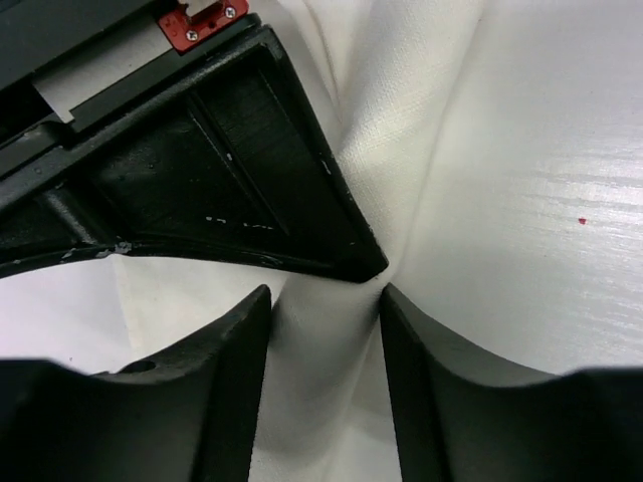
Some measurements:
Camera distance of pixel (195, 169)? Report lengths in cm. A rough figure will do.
10 centimeters.
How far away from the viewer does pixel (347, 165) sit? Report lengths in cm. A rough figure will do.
15 centimeters.
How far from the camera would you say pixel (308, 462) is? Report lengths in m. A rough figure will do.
0.16 meters.
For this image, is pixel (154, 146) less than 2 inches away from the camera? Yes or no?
No.
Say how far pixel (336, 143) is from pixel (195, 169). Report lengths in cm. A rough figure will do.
7 centimeters.
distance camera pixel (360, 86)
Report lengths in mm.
152 millimeters.
